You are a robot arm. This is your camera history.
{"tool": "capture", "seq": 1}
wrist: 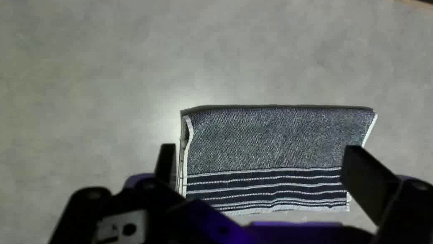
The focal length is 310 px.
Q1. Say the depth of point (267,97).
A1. 61.6 cm

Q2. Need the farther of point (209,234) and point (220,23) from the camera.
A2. Point (220,23)

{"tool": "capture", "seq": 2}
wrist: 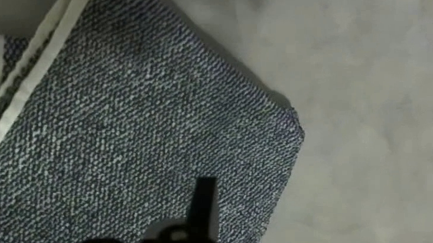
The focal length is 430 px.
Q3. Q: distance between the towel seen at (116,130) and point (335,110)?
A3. 19.2 cm

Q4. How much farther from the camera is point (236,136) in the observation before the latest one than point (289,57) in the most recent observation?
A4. 26.0 cm

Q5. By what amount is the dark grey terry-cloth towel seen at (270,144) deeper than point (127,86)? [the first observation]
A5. 10.7 cm

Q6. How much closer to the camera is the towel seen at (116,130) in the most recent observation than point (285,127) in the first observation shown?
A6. 33.2 cm

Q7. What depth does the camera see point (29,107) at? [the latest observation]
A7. 28.5 cm

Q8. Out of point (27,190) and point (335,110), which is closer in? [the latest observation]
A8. Point (27,190)

